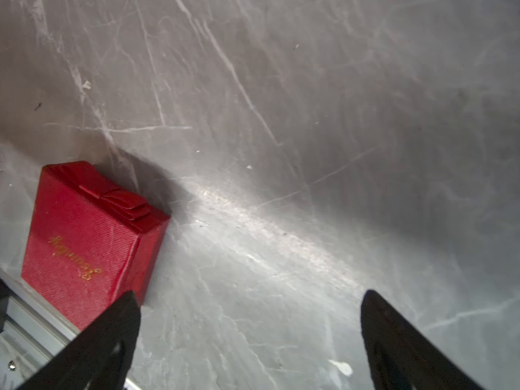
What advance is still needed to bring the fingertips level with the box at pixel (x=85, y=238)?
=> Roughly 0.056 meters ahead of the tips.
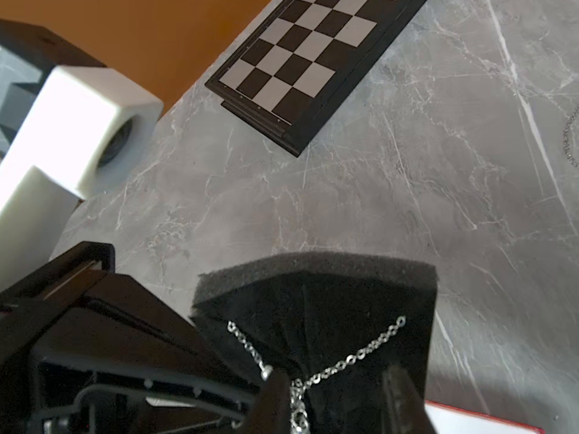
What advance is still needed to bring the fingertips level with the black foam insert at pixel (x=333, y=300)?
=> Roughly 0.027 meters ahead of the tips.
